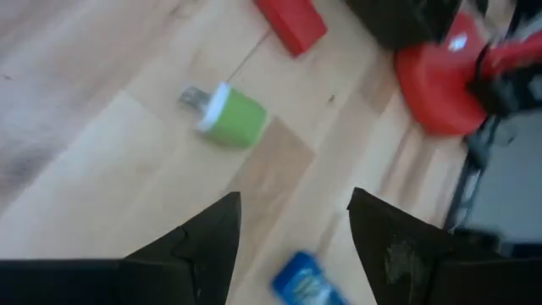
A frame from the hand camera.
(1) In metres, how far is the metal prong from the fingertips along x, y and z, given camera axes x right, y up, z backward? Positive values mean it lies in that axis's positive direction from the fingertips.
Solution: -0.062, 0.057, -0.073
